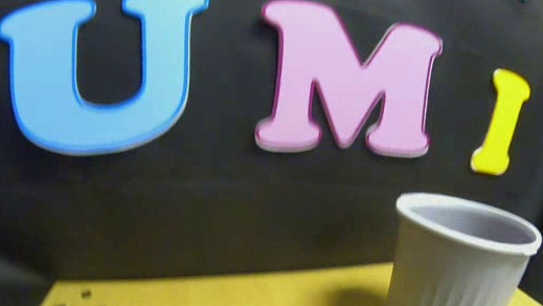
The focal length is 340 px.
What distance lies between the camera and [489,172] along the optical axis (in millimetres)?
656

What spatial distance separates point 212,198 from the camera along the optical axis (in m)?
0.528

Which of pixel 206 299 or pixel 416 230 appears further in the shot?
pixel 206 299

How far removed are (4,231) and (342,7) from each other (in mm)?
693

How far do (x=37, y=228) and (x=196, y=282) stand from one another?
365 millimetres

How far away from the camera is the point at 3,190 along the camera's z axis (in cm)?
41.8

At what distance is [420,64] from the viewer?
539 mm

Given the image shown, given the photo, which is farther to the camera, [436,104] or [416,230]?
[436,104]

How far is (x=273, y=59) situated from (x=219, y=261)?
1.364 ft

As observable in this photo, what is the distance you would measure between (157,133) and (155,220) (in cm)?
16.8

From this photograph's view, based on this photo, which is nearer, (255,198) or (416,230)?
(416,230)

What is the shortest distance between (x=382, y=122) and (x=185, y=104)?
31.6 cm

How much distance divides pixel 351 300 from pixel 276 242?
212 millimetres

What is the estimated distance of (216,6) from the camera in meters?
0.436

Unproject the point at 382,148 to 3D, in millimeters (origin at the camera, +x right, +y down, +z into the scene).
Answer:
(192, -18, 566)

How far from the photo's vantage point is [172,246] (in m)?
0.549

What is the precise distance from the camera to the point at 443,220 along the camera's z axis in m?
0.514

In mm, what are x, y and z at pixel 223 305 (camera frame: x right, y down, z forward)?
(-91, 329, 575)

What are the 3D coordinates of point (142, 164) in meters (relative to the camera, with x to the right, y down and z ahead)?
(-0.192, 0.012, 0.480)

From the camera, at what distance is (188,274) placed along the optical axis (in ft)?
1.908

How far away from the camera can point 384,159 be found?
0.583m
